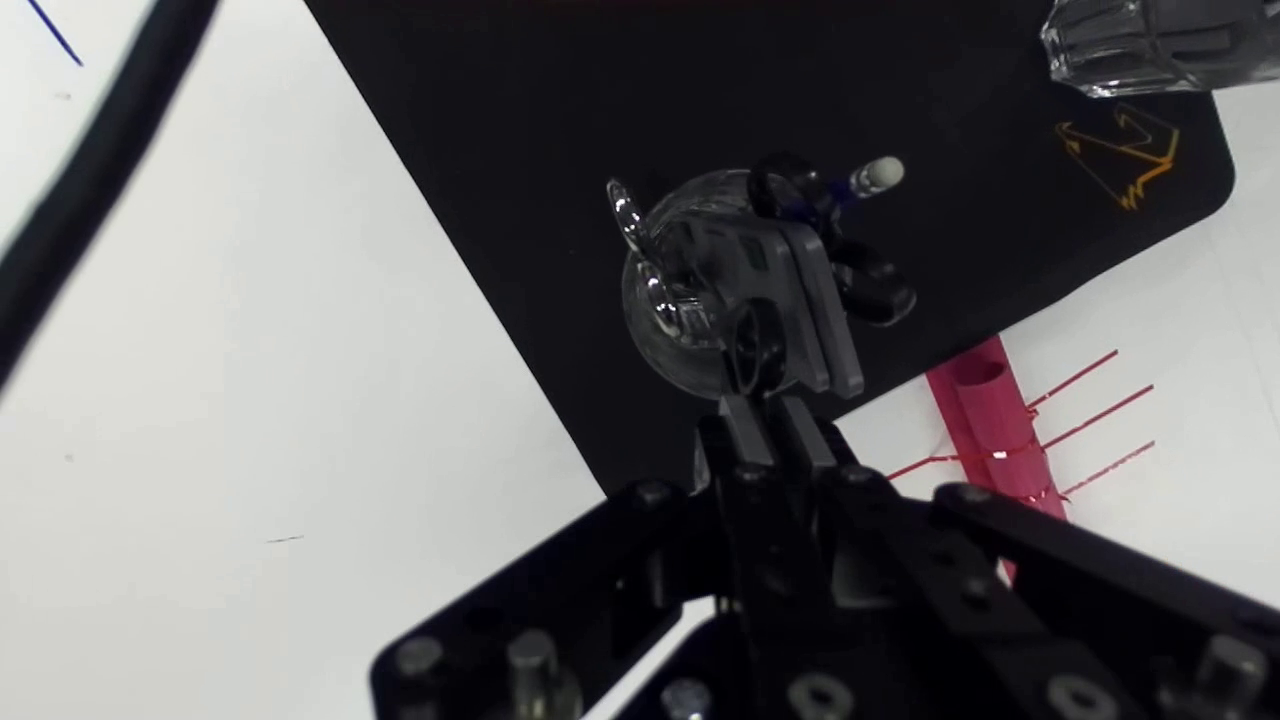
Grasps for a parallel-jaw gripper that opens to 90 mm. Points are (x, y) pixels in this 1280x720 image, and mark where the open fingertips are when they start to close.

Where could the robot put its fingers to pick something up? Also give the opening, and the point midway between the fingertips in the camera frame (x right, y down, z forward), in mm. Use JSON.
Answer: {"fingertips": [[939, 443], [1039, 403]], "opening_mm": 58, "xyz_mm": [192, 34, 403]}

